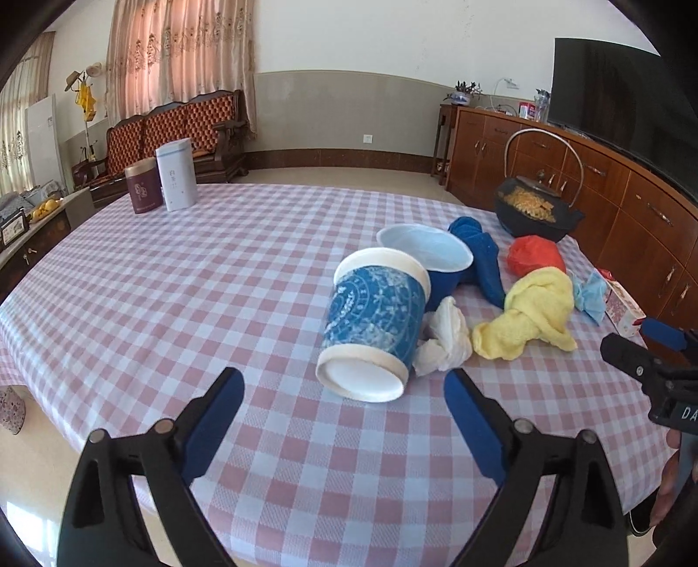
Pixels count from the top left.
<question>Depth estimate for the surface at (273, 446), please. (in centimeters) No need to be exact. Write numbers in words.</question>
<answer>fourteen centimetres</answer>
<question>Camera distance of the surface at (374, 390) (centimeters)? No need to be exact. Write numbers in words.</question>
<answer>fifteen centimetres</answer>
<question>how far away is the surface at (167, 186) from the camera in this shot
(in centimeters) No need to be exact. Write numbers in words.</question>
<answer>thirty-seven centimetres</answer>
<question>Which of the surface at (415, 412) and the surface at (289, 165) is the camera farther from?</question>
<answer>the surface at (289, 165)</answer>
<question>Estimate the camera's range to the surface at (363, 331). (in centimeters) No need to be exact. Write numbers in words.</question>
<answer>fourteen centimetres</answer>
